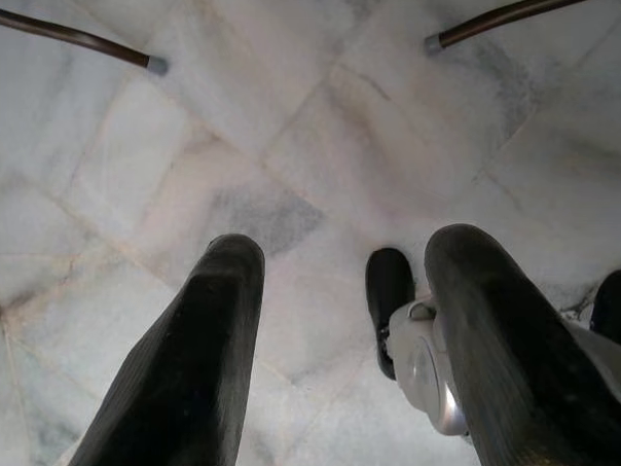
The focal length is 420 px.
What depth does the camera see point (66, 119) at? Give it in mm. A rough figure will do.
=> 712 mm
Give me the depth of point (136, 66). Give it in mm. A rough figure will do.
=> 694 mm
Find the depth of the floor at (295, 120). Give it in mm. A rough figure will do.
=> 661 mm
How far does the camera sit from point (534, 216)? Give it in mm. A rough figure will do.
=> 617 mm
